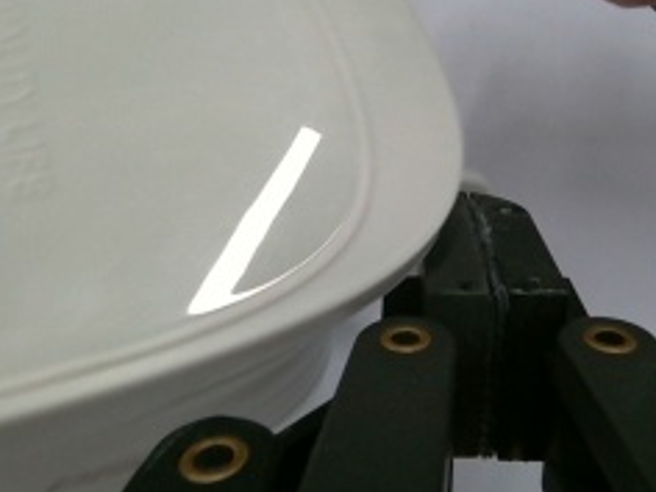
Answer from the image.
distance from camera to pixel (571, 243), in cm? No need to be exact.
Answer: 20 cm
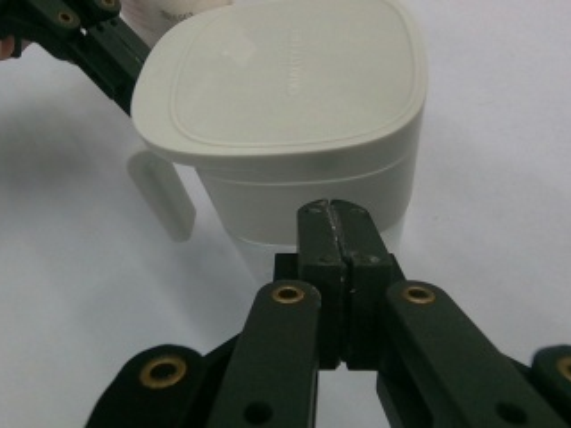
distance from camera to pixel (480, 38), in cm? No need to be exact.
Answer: 28 cm
